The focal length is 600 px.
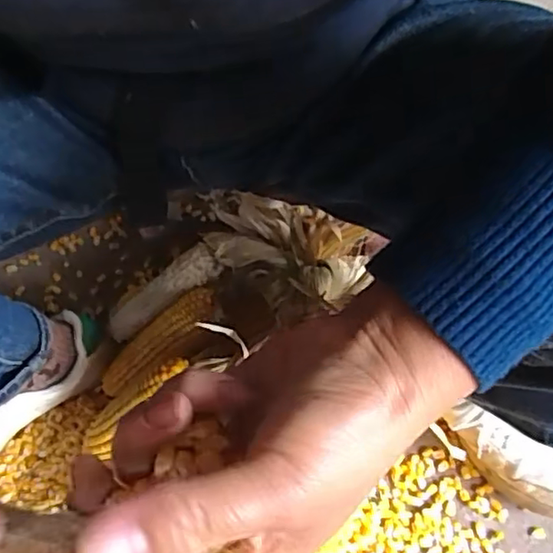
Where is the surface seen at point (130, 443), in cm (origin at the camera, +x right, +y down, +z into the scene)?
(-4.8, 5.5, 19.7)

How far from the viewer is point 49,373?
56.7 cm

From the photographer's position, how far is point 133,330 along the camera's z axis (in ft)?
2.006

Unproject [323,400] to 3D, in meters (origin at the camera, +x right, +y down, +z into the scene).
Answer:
(0.014, 0.036, 0.175)

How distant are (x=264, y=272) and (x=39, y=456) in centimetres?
30.2

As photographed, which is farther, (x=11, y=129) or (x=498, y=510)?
(x=498, y=510)

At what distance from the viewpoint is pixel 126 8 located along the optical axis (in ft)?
0.738

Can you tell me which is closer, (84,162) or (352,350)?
(352,350)

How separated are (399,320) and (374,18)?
0.255 meters

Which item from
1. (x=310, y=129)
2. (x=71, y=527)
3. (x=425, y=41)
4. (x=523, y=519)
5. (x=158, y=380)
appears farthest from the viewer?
(x=523, y=519)

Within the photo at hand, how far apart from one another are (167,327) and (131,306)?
5.5 cm

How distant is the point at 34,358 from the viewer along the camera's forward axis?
520mm

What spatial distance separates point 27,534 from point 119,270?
1.875 feet

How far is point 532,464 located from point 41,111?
51.7 cm

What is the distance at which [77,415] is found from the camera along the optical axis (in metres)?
0.633

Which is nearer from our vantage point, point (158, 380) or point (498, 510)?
point (158, 380)

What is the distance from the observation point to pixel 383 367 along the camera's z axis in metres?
0.189

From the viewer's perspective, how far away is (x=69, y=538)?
6.96 inches

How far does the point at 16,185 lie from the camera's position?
0.383m

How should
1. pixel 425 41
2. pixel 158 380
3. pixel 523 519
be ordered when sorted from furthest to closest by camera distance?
pixel 523 519, pixel 158 380, pixel 425 41

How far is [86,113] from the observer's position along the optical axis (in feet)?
1.296

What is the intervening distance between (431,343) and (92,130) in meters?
0.303

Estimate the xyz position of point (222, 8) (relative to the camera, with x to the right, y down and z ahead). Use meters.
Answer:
(-0.020, -0.100, 0.224)
